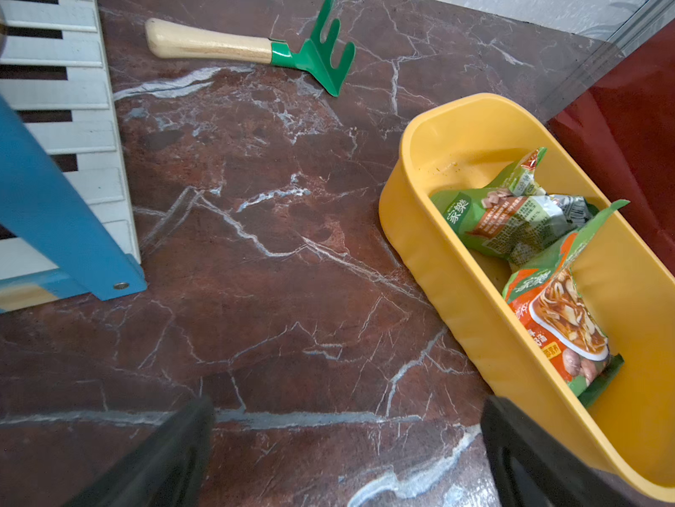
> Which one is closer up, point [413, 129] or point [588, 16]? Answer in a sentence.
Pretty sure it's point [413, 129].
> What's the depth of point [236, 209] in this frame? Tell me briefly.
Maybe 19.4 cm.
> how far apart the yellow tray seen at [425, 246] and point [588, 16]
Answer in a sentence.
My estimate is 77.3 cm.
